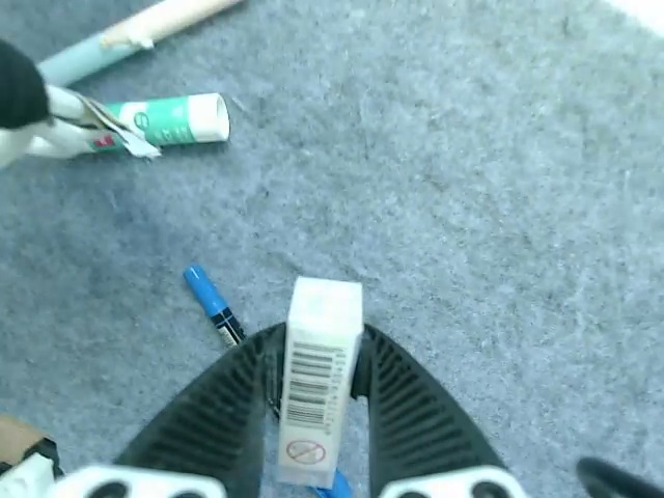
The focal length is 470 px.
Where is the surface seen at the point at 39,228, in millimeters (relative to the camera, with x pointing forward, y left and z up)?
(229, 148, 10)

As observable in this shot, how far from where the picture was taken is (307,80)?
0.703 ft

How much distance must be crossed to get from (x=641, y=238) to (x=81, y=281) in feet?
0.883

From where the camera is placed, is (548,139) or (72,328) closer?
(548,139)

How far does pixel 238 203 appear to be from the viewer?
0.224m

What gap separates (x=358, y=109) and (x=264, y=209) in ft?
0.210

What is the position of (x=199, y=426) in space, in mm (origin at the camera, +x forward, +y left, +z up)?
(87, 27, -33)

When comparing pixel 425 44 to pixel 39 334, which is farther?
pixel 39 334

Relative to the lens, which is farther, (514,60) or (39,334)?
(39,334)

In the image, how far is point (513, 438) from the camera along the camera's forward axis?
9.20 inches

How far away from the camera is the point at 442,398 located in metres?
0.097

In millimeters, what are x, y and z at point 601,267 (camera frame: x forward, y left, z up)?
(221, -121, -8)

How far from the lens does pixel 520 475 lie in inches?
9.28

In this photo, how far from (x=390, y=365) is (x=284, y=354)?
0.086 feet

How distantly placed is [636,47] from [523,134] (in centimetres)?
6.2

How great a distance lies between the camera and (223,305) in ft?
0.732

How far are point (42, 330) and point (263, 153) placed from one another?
0.144m

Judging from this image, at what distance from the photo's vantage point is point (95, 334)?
23.5cm

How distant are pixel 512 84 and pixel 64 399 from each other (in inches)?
10.53

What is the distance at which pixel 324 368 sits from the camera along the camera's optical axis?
113 mm

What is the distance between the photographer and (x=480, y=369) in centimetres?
23.0
